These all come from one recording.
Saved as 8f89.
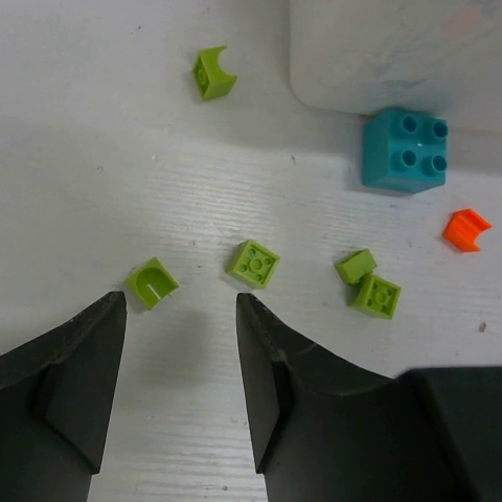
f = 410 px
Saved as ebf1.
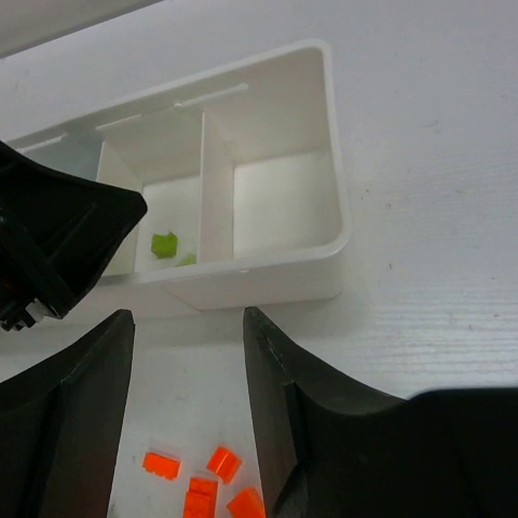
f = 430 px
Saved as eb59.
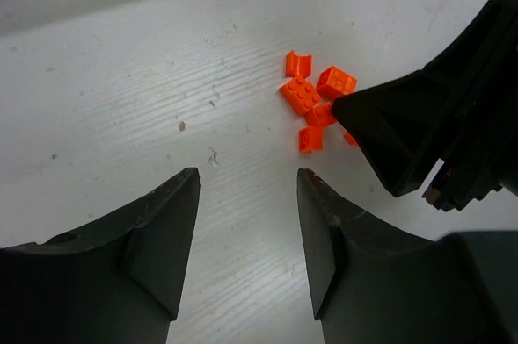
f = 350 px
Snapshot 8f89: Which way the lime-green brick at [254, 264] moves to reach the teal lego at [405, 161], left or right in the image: right.
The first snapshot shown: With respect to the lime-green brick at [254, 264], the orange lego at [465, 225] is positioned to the right in the frame.
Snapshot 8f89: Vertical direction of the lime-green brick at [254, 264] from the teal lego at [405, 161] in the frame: down
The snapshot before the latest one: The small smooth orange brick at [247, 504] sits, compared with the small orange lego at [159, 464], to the right in the photo.
